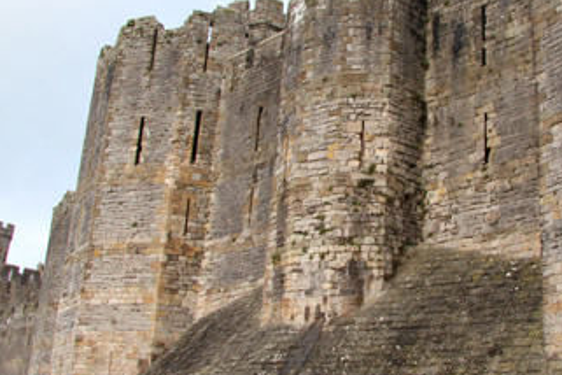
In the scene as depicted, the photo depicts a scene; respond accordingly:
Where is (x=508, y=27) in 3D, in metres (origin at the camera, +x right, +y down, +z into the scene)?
(4.05, -2.86, 13.44)

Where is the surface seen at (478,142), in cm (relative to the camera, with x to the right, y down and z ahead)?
(349, -79, 1337)

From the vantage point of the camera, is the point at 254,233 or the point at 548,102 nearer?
the point at 548,102

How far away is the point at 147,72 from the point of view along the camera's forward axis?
68.8 feet

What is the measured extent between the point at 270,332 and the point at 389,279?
91.6 inches

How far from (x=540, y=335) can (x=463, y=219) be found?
3.23 metres

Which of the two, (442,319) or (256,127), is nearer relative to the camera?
(442,319)

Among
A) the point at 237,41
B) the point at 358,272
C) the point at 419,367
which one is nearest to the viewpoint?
the point at 419,367

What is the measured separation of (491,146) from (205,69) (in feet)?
31.6

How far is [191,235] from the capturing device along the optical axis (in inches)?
757

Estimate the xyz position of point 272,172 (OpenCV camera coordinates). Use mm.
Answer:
(-181, -333, 17461)

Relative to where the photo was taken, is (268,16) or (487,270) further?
(268,16)

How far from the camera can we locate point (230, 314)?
16966mm

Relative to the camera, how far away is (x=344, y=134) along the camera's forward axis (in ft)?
46.6

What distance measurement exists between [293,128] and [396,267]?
3466 millimetres

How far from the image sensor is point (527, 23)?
13.1 meters

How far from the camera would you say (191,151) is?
19911 mm

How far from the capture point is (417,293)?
12508 millimetres

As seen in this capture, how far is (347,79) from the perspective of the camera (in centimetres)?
1455

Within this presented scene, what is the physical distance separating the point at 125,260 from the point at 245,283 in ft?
11.5

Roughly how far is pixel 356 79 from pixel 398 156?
1694 mm

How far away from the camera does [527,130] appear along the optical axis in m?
12.5

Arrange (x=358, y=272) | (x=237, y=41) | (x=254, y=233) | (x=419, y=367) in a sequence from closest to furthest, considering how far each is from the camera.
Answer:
(x=419, y=367)
(x=358, y=272)
(x=254, y=233)
(x=237, y=41)
